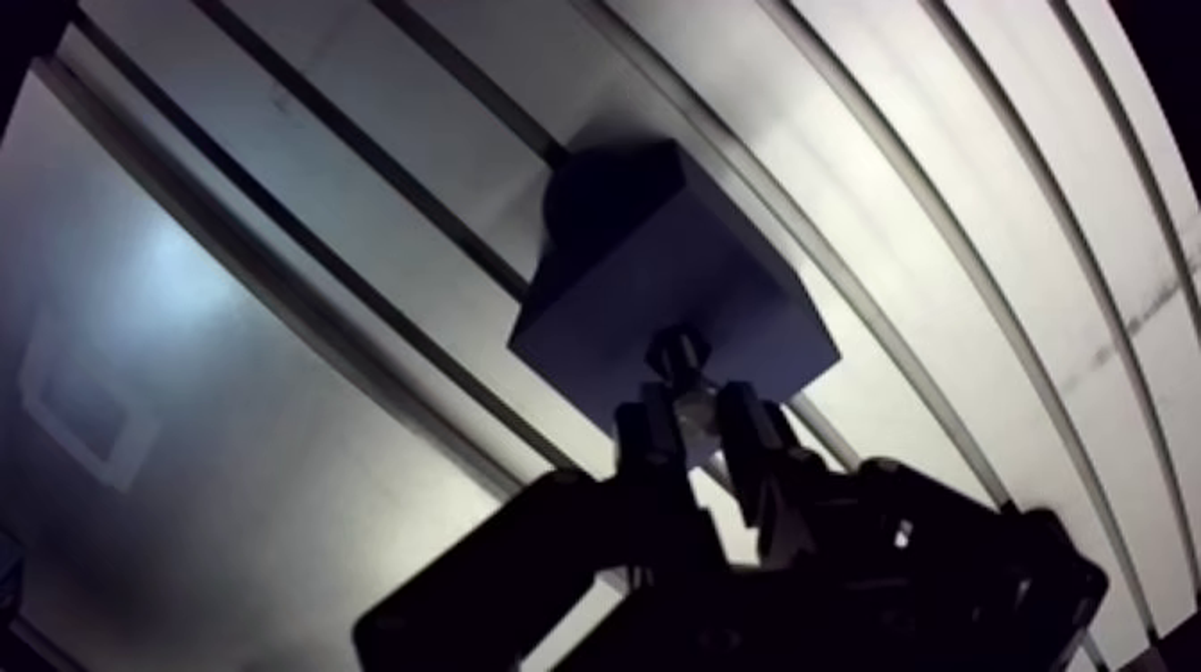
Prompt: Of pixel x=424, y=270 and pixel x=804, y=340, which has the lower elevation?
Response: pixel x=424, y=270

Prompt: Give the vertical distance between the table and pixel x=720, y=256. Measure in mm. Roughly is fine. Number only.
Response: 69

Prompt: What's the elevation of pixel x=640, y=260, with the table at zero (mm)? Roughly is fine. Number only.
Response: 70

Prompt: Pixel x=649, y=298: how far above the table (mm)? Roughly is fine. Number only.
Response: 69

